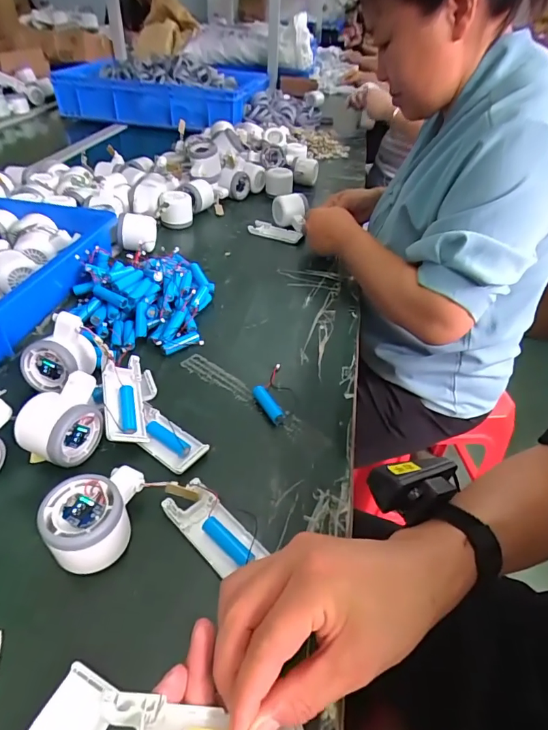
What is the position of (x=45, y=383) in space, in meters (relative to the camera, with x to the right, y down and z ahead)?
(-0.240, 0.020, 0.456)

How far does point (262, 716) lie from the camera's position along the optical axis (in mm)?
211

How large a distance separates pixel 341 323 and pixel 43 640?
1.556 ft

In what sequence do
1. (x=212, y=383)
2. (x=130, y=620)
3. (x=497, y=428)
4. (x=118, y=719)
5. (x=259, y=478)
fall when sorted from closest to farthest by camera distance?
(x=118, y=719) < (x=130, y=620) < (x=259, y=478) < (x=212, y=383) < (x=497, y=428)

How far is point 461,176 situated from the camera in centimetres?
52.6

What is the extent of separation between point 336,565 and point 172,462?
0.225 meters

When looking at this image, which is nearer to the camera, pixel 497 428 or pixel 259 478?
pixel 259 478

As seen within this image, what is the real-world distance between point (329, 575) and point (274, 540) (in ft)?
0.473

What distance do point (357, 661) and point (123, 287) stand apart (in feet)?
1.654

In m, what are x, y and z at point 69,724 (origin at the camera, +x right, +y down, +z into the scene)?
(-0.123, 0.215, 0.260)

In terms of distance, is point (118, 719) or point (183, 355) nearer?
point (118, 719)

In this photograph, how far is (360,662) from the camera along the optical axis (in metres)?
0.221

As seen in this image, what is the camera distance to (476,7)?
0.516m

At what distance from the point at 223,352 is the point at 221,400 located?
86 millimetres

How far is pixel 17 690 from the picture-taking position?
280mm

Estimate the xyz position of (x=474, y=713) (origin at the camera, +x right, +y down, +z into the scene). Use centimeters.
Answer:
(15.5, 27.0, 33.6)

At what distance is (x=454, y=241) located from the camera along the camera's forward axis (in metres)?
0.517

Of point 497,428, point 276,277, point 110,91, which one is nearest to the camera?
point 276,277

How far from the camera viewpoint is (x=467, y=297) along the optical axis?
1.748ft

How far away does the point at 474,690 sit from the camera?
13.47 inches

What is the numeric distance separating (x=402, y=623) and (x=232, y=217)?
0.799 meters

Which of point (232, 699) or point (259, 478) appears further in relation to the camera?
point (259, 478)

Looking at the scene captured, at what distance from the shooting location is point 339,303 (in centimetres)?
65.3
